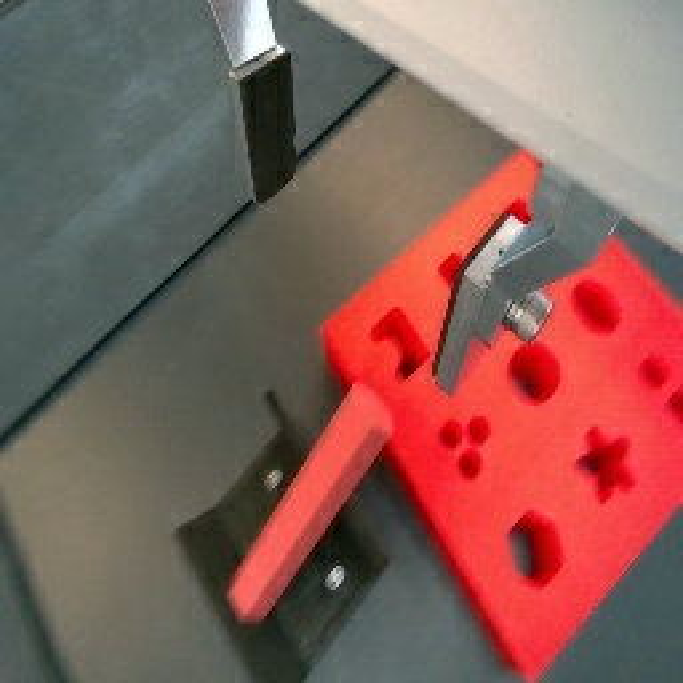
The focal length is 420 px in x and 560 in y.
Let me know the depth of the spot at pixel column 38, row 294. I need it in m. 0.37
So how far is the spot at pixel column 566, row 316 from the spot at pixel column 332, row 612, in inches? 10
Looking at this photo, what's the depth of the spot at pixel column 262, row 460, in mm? 349
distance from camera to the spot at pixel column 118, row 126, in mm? 378
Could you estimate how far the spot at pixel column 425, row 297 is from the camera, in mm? 338
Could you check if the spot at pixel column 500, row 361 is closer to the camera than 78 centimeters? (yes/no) Yes
